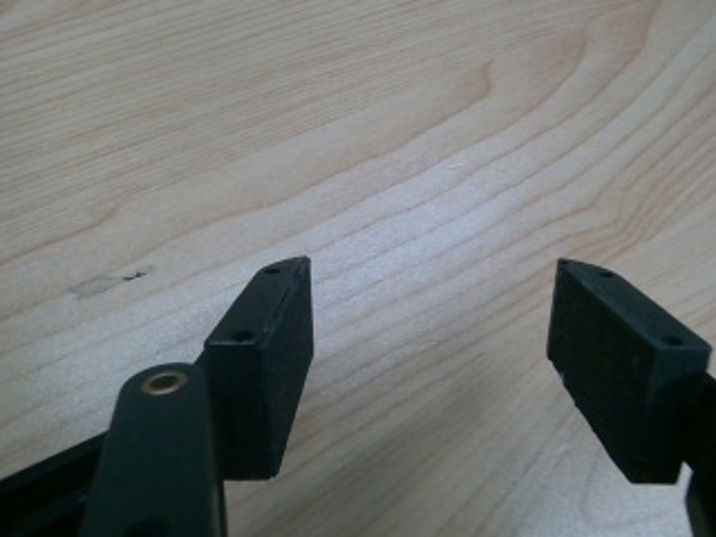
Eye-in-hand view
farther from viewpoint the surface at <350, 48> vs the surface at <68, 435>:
the surface at <350, 48>
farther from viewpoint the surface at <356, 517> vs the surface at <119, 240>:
the surface at <119, 240>
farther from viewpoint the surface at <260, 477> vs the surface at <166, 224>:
the surface at <166, 224>
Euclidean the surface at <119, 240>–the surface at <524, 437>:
4.5 in
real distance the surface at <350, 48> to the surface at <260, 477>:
5.8 in
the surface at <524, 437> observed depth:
4.5 in
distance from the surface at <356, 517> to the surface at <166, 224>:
3.4 in
